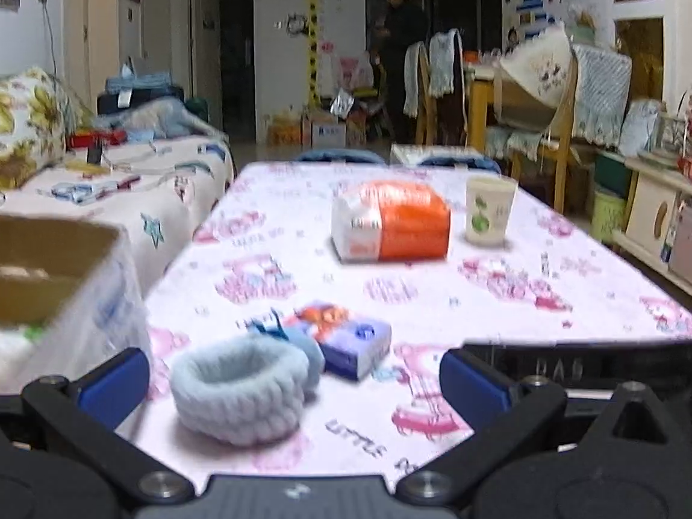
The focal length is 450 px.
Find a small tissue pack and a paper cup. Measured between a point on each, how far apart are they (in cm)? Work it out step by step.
Small tissue pack: pixel (347, 336), depth: about 26.8 cm
Paper cup: pixel (491, 209), depth: about 43.5 cm
Gap across the image: about 19.4 cm
Depth gap = 43.5 - 26.8 = 16.7 cm
Total distance = sqrt(gap across the image^2 + depth gap^2) = sqrt(19.4^2 + 16.7^2) = 25.6 cm
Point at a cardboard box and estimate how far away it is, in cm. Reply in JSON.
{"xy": [40, 264], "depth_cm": 22.6}
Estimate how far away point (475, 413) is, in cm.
10.5
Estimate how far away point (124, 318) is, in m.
0.200
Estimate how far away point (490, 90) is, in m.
1.706
